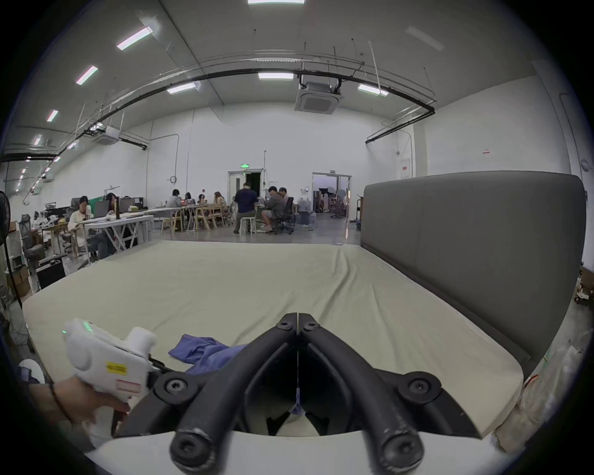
pixel (382, 229) range from camera (m): 1.07
pixel (385, 116) depth (from camera) (m): 6.42
pixel (201, 207) range from camera (m): 4.46
pixel (199, 110) range from camera (m): 5.79
